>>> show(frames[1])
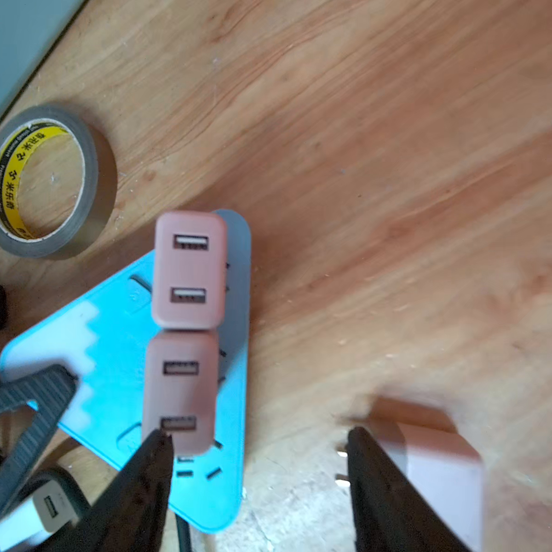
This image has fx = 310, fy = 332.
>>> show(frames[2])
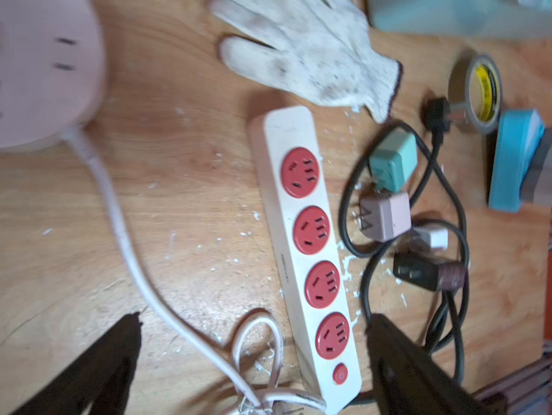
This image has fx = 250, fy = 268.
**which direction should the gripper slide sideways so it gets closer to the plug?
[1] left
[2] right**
2

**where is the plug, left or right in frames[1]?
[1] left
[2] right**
1

